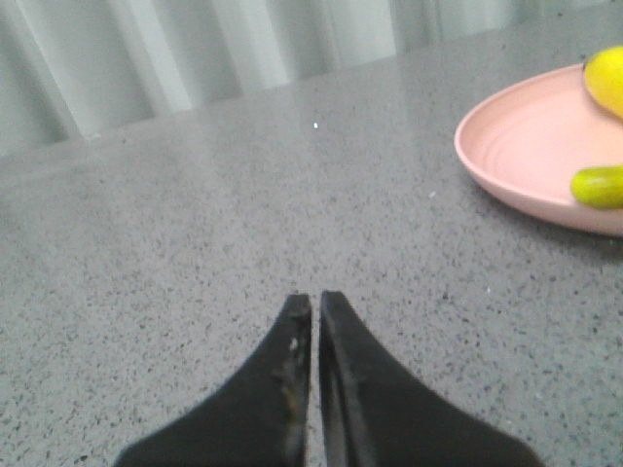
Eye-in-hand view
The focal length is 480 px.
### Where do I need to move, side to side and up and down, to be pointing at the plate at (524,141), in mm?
Right 142 mm and up 5 mm.

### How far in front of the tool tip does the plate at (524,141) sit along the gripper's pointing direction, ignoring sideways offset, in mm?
214 mm.

